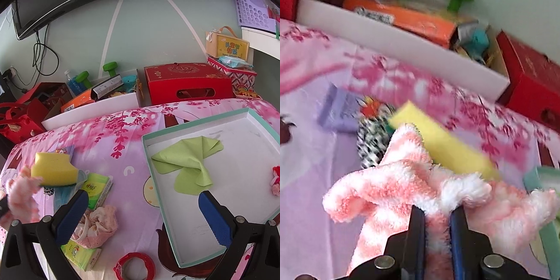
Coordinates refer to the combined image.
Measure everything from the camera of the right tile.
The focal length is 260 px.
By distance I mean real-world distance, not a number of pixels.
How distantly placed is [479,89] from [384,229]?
38.6 cm

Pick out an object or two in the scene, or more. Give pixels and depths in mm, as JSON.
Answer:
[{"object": "fluffy pink-and-white sock", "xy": [393, 189], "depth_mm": 112}]

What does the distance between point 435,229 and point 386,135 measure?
0.422 ft

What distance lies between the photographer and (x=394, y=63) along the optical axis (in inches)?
15.65

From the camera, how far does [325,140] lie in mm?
252

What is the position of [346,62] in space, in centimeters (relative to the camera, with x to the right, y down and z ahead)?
(-10.6, -11.2, 34.9)

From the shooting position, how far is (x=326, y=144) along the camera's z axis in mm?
250

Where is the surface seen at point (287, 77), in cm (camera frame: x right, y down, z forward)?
(-16.5, -7.8, 28.4)

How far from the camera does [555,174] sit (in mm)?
348

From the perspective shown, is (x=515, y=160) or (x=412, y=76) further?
(x=412, y=76)

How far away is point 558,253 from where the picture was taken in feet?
0.813

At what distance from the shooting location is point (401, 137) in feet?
0.466

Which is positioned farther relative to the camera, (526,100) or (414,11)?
(526,100)

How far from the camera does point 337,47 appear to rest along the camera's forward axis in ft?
1.193

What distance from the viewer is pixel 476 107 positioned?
0.405 metres

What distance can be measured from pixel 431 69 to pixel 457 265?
399 millimetres

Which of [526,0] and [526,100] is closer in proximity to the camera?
[526,100]

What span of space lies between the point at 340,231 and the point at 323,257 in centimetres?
2.8
